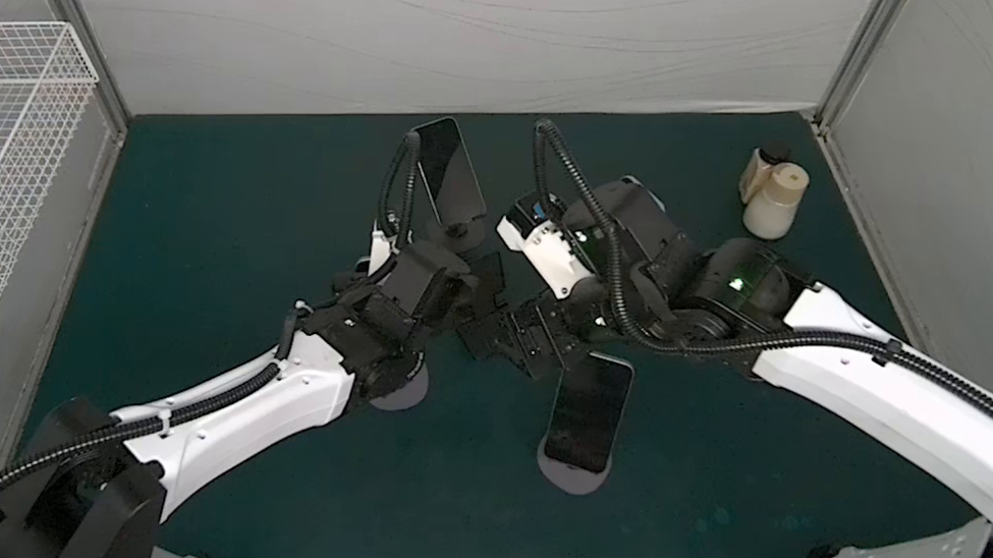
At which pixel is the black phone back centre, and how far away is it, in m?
(440, 147), 1.022 m
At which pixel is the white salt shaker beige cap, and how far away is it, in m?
(771, 215), 1.063 m
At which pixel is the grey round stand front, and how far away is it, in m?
(581, 481), 0.854 m
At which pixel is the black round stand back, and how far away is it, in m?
(449, 237), 1.093 m
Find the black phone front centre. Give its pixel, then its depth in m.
(603, 386), 0.745 m
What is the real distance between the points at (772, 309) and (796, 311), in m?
0.015
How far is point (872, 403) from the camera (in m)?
0.461
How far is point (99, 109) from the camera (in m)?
1.223
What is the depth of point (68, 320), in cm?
100.1
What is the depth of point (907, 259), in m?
1.118
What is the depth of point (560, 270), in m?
0.655
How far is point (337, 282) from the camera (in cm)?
79.0
